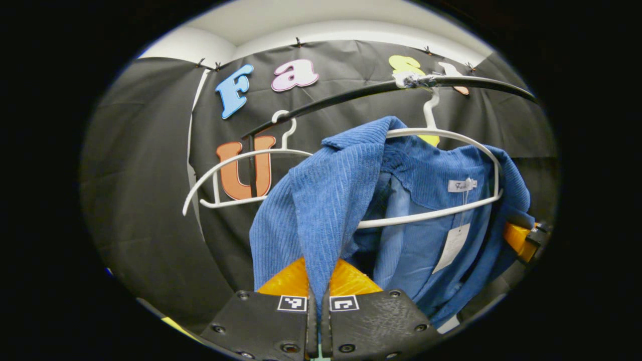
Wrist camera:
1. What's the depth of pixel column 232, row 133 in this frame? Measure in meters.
approximately 0.600 meters
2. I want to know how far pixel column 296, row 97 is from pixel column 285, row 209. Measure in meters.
approximately 0.603 meters
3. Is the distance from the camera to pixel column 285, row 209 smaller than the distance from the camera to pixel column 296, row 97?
yes
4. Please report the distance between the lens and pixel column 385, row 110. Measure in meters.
approximately 0.521 meters
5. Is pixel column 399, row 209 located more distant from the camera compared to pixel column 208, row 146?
no
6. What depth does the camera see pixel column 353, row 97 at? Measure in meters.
approximately 0.181 meters
